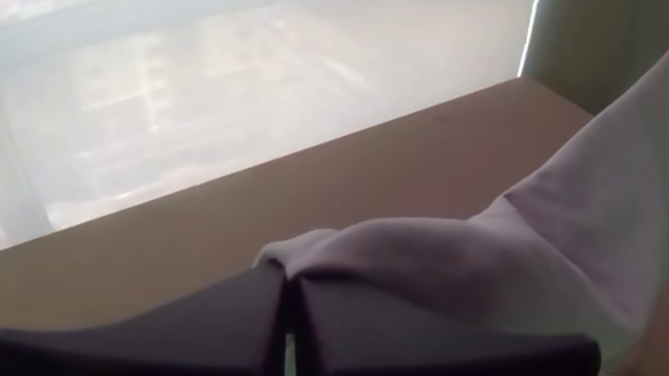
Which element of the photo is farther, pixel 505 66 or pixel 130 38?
pixel 505 66

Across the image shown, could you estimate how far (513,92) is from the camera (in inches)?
32.59

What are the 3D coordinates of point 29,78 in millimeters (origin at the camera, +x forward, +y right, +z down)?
(538, -453, -158)

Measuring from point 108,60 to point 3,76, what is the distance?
0.171 metres

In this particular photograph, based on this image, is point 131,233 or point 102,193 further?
point 102,193

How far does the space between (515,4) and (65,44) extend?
3.432ft

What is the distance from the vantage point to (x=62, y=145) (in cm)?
63.5

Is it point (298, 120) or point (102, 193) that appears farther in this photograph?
point (298, 120)

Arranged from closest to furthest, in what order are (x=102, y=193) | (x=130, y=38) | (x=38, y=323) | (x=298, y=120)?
1. (x=38, y=323)
2. (x=130, y=38)
3. (x=102, y=193)
4. (x=298, y=120)

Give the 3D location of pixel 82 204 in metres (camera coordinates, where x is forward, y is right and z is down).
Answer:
(0.720, -0.456, 0.038)

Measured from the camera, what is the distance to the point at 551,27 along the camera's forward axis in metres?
1.199

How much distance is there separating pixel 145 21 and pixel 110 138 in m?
0.213

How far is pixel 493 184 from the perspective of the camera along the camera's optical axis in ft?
2.010

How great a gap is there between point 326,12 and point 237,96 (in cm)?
22.3

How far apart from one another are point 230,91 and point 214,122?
0.066 metres

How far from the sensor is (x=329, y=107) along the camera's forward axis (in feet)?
2.969

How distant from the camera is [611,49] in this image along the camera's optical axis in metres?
1.383

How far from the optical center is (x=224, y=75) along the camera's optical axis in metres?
0.731

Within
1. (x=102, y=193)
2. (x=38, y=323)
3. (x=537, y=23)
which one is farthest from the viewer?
(x=537, y=23)

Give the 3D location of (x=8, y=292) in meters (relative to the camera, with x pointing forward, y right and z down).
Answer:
(0.410, -0.375, 0.132)

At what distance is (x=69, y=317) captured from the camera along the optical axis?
1.324ft

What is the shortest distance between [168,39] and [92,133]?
204mm

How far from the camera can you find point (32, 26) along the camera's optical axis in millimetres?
497
